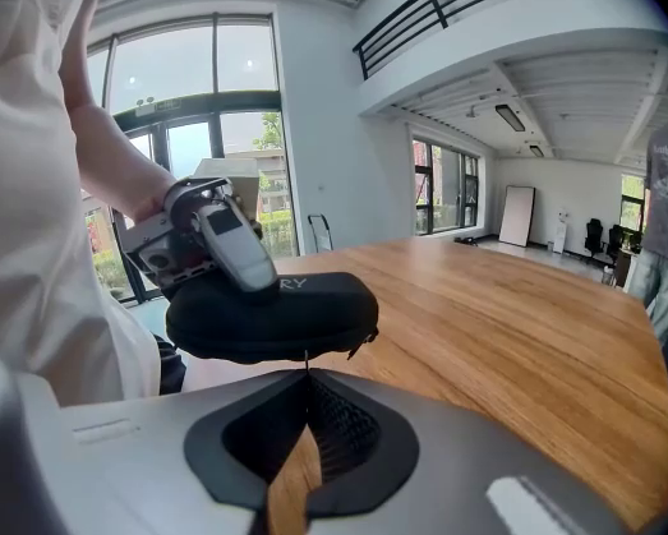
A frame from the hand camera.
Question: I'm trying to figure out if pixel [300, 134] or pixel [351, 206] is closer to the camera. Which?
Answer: Pixel [300, 134].

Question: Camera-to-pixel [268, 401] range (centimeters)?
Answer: 6 cm.

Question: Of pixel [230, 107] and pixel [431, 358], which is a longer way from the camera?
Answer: Pixel [230, 107].

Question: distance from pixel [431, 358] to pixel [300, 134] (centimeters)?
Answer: 280 cm.

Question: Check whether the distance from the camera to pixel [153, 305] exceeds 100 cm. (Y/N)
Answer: Y.

